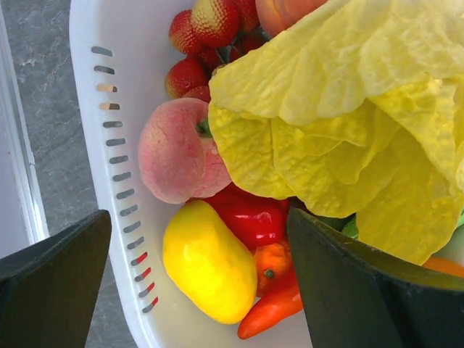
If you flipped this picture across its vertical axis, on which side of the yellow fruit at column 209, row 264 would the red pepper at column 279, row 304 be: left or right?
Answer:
left
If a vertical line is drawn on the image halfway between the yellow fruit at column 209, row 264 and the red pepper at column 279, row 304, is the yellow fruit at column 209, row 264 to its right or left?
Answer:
left
